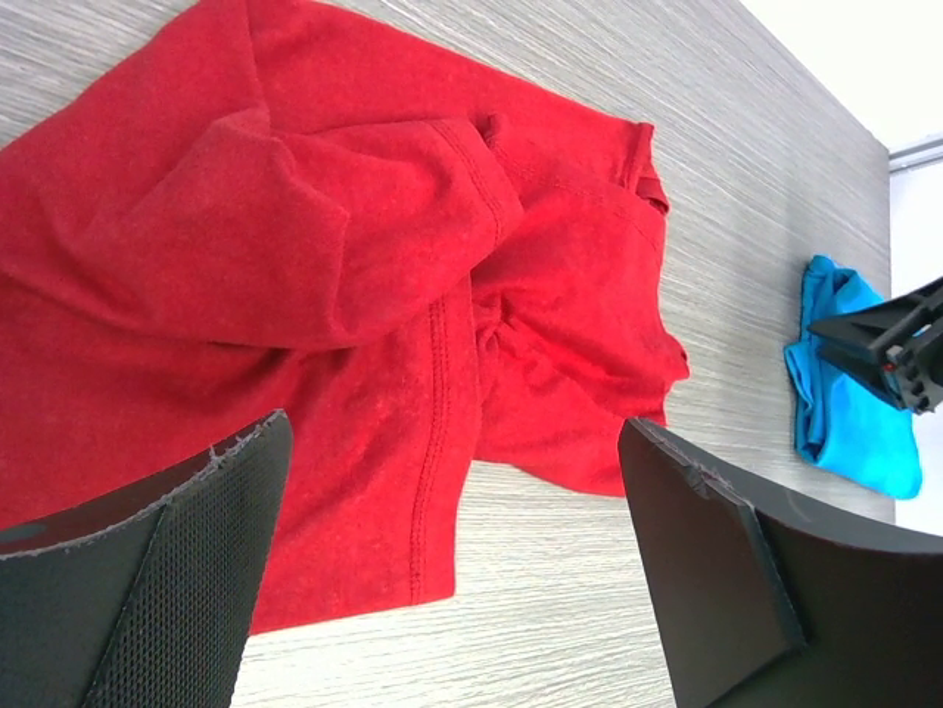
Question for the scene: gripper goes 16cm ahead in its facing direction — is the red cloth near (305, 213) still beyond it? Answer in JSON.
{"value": false}
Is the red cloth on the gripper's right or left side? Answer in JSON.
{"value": "left"}
